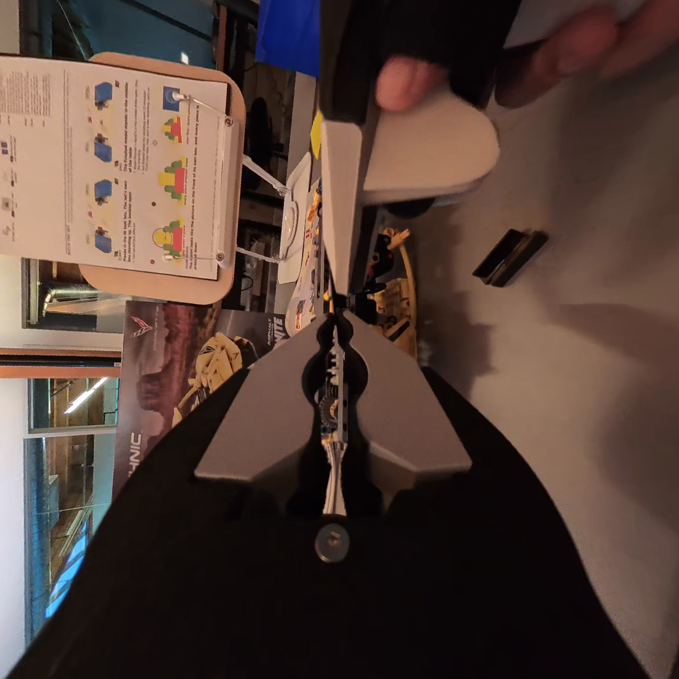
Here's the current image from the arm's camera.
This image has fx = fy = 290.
For the clipboard stand at <125, 163> and the spot at <604, 500>, which is farther from the camera?
A. the spot at <604, 500>
B. the clipboard stand at <125, 163>
B
Would you say the spot at <381, 42> or the spot at <428, 193> is farther from the camera?
A. the spot at <428, 193>
B. the spot at <381, 42>
A
The spot at <21, 587> farther than the spot at <360, 173> by?
A. 3.148 meters
B. 0.744 meters
C. 1.530 meters
A
Please report the distance between the lens and the spot at <97, 8>.
A. 5.162 meters
B. 3.003 meters
B
What depth does the camera see the spot at <524, 264> at?
A. 0.336 meters
B. 0.036 meters
C. 0.160 meters
D. 0.076 meters
C
